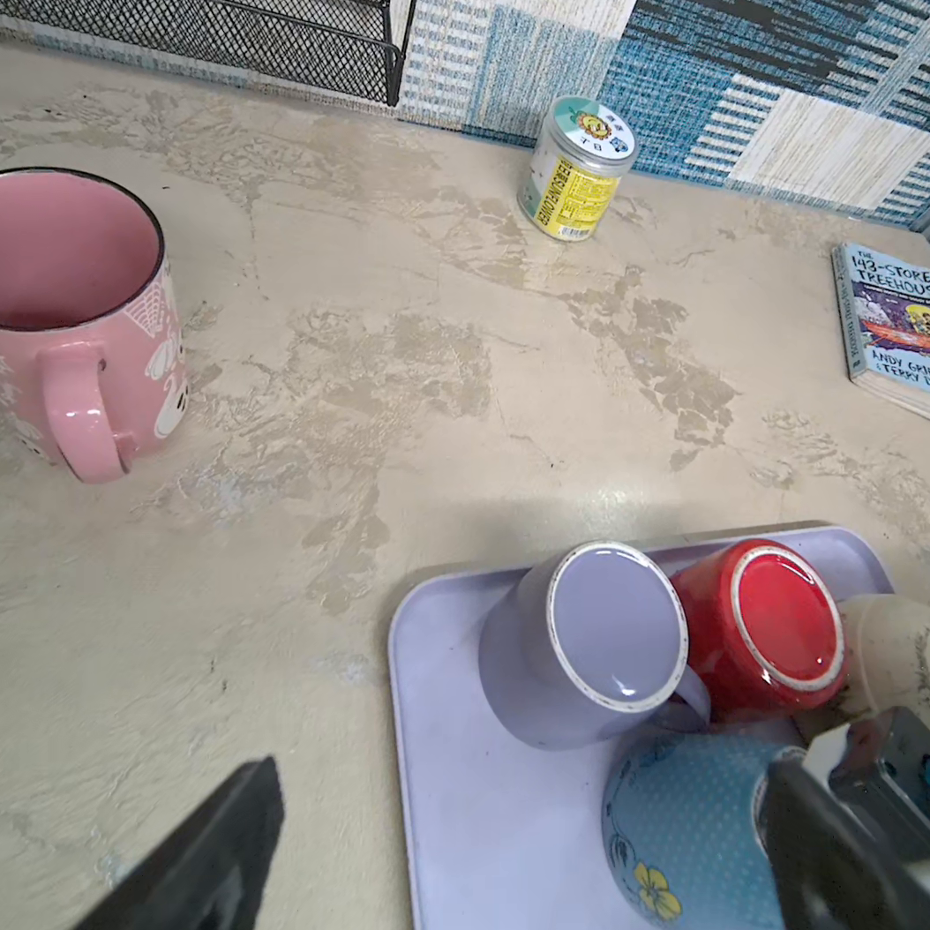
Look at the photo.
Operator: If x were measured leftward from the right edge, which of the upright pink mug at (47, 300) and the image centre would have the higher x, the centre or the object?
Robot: the object
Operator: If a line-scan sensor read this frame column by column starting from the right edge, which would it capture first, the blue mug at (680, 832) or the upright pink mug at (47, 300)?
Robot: the blue mug
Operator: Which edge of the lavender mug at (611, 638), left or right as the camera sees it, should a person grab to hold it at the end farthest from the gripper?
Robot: right
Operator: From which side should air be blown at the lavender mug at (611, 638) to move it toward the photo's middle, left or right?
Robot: right
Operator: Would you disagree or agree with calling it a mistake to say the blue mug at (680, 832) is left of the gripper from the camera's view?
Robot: agree
